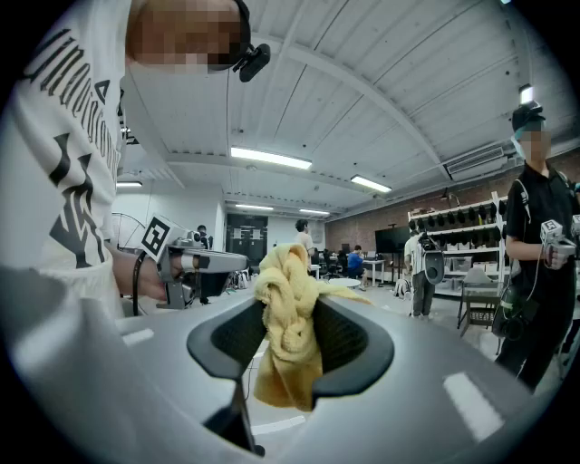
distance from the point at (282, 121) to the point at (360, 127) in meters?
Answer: 1.20 m
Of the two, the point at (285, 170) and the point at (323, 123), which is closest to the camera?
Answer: The point at (323, 123)
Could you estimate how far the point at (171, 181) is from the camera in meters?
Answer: 3.19 m
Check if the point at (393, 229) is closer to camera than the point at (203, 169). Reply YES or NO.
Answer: NO
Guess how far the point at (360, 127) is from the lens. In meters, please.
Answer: 1.70 m
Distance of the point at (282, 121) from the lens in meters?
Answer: 1.72 m
